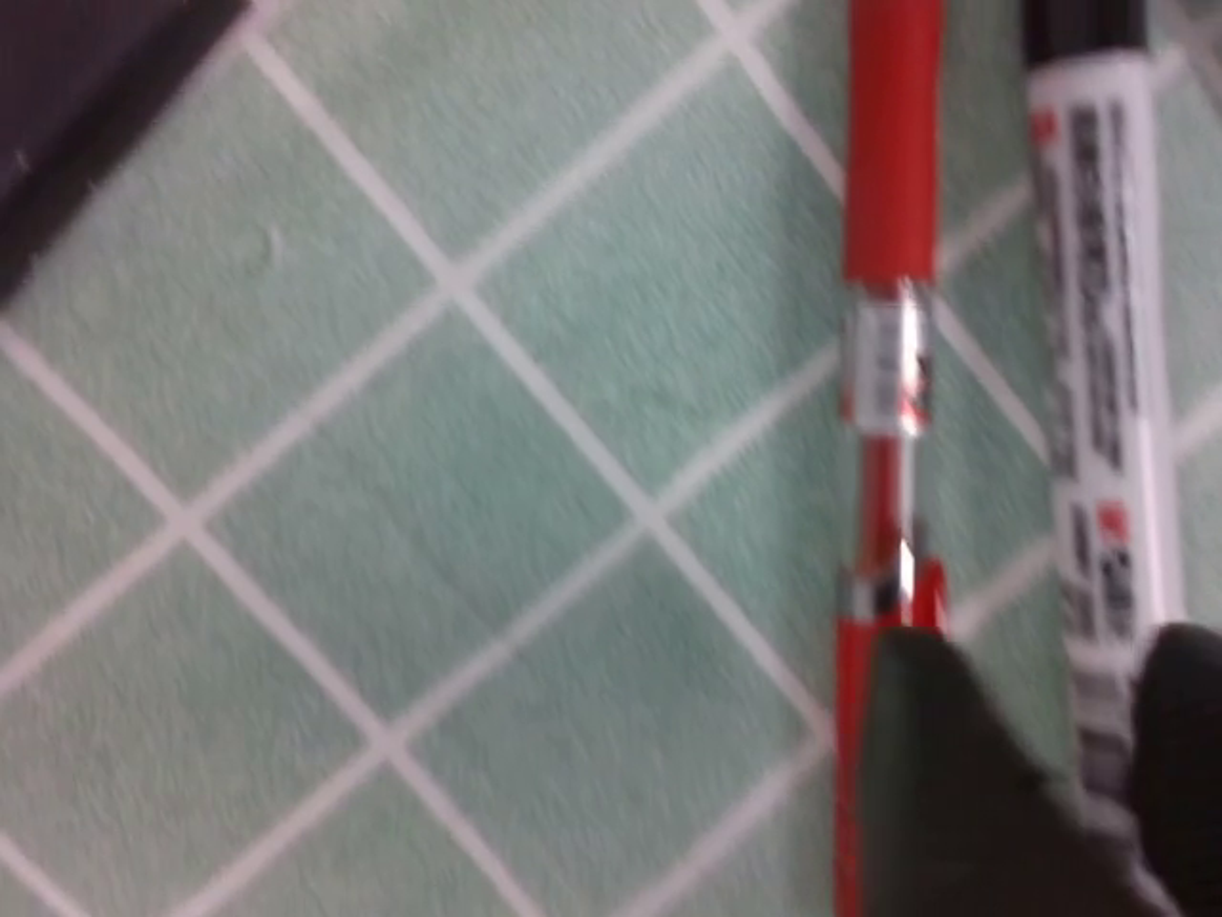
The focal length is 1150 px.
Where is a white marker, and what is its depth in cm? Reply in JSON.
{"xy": [1098, 363], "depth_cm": 14.7}
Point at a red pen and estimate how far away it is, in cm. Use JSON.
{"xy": [888, 191], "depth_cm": 14.5}
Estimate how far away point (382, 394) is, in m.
0.15
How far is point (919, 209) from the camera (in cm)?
14.5
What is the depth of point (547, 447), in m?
0.15
